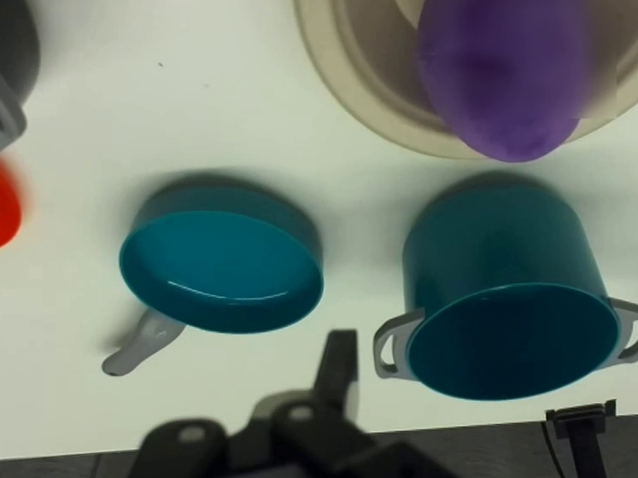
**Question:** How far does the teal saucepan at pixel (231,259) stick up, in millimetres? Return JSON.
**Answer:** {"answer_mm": 28}

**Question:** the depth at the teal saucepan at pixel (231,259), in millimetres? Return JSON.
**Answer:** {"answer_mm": 393}

